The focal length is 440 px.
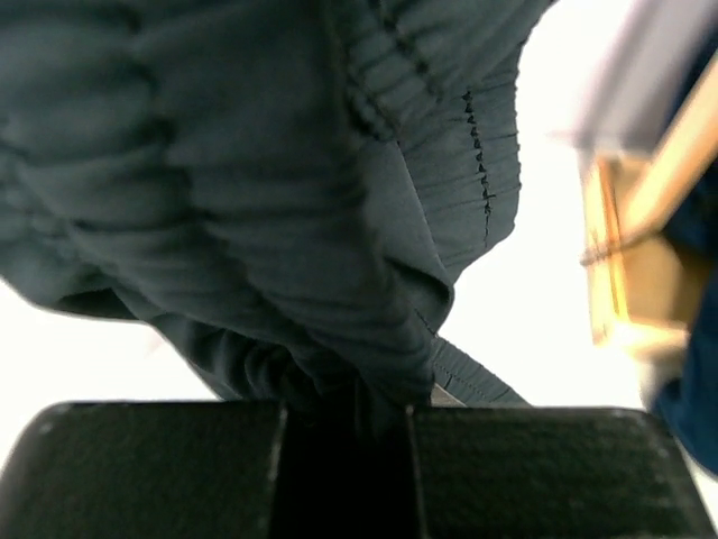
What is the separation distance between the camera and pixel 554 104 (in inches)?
22.15

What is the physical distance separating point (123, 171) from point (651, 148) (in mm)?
703

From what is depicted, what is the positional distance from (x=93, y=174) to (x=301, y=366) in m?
0.05

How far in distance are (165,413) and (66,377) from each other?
0.40 metres

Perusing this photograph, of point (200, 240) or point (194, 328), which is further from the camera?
point (194, 328)

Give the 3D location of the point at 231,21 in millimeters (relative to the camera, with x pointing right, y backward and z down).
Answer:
(-17, -55, -32)

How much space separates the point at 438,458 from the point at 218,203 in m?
0.05

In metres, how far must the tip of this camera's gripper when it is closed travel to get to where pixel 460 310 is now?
0.36

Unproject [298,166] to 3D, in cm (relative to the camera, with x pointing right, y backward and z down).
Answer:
(-0.9, -6.2, -1.5)

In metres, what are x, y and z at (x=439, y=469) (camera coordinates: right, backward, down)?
(0.005, -0.031, 0.014)

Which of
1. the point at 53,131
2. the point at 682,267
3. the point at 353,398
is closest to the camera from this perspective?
the point at 53,131

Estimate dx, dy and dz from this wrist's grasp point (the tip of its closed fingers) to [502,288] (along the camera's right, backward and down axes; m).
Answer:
(0.161, -0.353, -0.001)

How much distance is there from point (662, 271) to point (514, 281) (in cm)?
16.6

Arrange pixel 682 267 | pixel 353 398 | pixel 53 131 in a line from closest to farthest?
pixel 53 131
pixel 353 398
pixel 682 267

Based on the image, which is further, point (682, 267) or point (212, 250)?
point (682, 267)

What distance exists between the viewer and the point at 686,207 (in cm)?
48.0

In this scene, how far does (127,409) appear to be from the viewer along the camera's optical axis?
35 millimetres

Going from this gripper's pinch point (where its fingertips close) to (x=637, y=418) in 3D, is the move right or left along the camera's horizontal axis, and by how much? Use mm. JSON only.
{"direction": "right", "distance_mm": 23}

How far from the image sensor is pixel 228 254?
0.07 m

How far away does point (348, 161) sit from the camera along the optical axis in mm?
63

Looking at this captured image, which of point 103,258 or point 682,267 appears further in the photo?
point 682,267

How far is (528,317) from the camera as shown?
482mm

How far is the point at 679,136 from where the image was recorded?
372mm

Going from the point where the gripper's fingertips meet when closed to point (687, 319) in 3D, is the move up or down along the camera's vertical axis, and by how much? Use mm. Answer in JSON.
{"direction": "down", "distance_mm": 31}

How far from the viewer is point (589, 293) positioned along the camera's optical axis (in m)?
0.49

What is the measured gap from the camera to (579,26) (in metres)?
0.47

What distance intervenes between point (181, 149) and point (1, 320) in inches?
13.07
